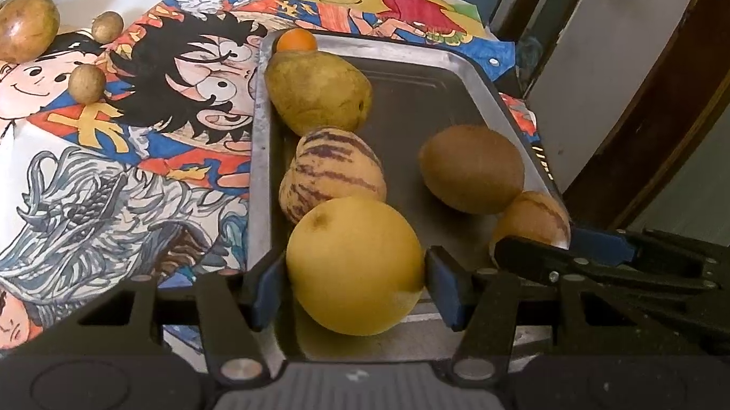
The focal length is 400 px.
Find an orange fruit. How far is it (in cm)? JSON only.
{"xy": [296, 39], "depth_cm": 29.8}
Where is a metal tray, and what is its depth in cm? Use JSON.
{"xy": [424, 89], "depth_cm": 33.1}
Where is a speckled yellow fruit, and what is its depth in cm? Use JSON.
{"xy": [353, 253], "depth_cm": 12.7}
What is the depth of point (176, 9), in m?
0.336
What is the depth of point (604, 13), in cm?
116.9
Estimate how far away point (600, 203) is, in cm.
86.5
